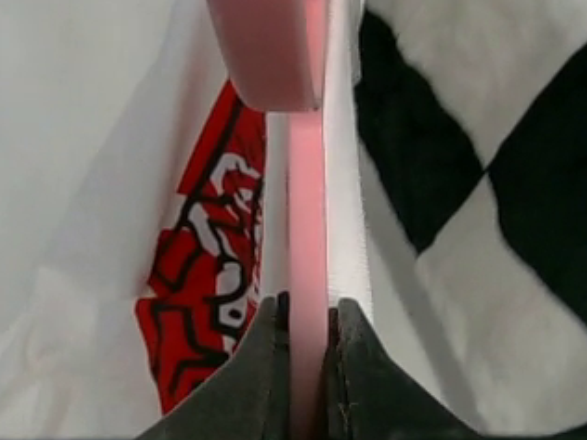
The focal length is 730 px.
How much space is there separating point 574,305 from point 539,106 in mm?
105

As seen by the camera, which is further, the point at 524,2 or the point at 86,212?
the point at 86,212

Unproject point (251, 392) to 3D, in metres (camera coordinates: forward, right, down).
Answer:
(0.097, -0.006, 0.023)

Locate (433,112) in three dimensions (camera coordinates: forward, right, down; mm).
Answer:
(444, 84, -65)

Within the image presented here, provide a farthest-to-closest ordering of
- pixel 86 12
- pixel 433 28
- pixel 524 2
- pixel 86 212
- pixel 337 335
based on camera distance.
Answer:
pixel 86 12, pixel 86 212, pixel 433 28, pixel 524 2, pixel 337 335

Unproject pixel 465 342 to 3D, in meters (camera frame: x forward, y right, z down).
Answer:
(0.493, 0.114, 0.082)

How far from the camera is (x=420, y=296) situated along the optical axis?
60.3 cm

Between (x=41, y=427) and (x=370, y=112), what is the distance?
32.6 centimetres

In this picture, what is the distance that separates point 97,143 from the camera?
0.644 m

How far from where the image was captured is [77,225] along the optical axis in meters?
0.605

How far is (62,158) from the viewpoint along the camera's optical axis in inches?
25.01

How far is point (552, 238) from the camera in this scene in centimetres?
37.9

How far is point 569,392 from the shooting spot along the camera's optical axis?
406 mm

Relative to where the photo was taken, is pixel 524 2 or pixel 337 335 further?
pixel 524 2

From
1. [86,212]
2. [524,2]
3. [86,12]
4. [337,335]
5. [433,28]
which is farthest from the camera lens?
[86,12]

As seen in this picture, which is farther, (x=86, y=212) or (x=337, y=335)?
(x=86, y=212)

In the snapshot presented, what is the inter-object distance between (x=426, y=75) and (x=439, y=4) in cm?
4.8

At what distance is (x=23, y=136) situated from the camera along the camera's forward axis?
2.108 feet

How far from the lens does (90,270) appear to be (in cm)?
58.2

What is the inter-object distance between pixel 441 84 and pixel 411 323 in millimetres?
232

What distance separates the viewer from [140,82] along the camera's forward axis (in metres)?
0.674

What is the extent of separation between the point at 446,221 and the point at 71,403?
30.3 centimetres

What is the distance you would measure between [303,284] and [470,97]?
12.07 inches
